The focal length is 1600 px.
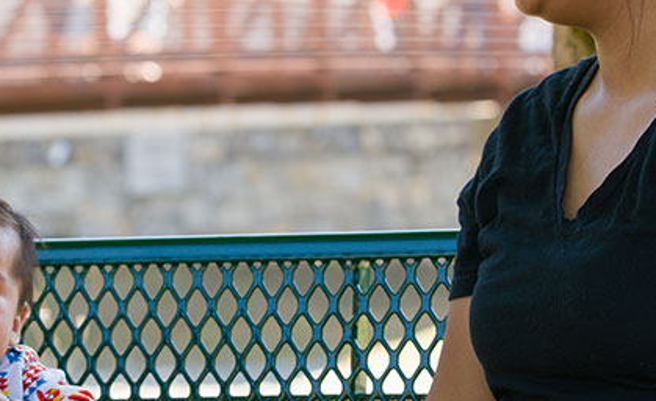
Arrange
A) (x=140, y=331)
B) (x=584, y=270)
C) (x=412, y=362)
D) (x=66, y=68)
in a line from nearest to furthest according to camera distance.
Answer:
1. (x=584, y=270)
2. (x=140, y=331)
3. (x=412, y=362)
4. (x=66, y=68)

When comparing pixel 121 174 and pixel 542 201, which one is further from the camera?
pixel 121 174

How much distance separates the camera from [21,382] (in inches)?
91.1

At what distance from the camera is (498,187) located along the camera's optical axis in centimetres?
228

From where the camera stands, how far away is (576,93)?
229 cm

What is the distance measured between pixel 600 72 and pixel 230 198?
599 inches

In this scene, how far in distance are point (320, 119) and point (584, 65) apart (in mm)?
15087

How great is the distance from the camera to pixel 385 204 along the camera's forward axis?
58.3 feet

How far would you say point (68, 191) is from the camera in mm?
16507

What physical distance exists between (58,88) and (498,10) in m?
5.08

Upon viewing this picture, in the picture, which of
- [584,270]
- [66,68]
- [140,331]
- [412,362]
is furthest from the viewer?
[66,68]

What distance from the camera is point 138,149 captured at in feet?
54.9

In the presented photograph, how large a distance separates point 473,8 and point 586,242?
15.3 meters

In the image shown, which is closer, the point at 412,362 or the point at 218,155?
the point at 412,362

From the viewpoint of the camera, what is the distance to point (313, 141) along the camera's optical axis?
17451mm

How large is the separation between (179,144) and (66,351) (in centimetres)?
1434

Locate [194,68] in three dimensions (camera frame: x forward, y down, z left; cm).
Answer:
(1547, -128, 129)

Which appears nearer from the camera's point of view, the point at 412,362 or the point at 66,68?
the point at 412,362

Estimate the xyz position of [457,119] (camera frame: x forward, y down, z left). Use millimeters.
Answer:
(17894, -889, -1421)

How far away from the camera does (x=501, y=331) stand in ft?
7.02

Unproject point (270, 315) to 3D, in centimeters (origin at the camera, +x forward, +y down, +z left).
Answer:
(270, 19, 10)

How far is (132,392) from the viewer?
271 cm

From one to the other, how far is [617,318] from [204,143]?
15.4m
